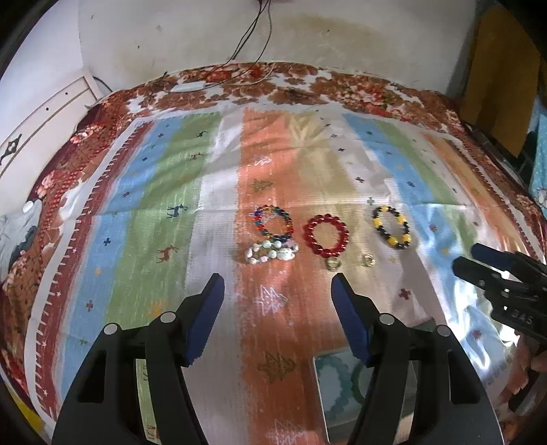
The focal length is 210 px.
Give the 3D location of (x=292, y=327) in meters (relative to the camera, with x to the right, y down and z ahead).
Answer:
(0.018, 0.118, 0.225)

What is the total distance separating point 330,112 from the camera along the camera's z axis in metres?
0.591

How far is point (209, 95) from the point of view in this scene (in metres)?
0.636

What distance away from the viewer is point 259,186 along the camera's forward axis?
1.192 feet

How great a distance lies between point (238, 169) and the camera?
0.387 m

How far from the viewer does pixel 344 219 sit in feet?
1.070

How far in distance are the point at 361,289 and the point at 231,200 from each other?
9.46 inches

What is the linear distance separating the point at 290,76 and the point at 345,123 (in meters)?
0.387

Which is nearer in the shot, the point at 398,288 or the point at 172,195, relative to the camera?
the point at 398,288

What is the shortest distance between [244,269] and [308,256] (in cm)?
8.9

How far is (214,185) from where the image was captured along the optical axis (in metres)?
0.357

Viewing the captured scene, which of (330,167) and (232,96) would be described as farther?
(232,96)

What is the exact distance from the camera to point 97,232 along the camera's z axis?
0.920ft

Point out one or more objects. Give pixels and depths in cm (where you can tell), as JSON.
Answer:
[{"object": "pale stone bracelet", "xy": [272, 252]}, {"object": "yellow-and-black bracelet", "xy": [377, 222]}, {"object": "striped cloth", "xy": [163, 218], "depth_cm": 30.7}, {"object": "multicoloured bead bracelet", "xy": [289, 224]}, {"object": "red bead bracelet", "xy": [308, 233]}, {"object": "metal tray", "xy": [342, 421]}]

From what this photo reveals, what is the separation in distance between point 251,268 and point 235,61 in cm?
93.4

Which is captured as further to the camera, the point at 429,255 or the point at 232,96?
the point at 232,96

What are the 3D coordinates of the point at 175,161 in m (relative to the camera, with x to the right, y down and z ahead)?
(-0.219, -0.139, 0.400)

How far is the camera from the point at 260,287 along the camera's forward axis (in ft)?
0.827
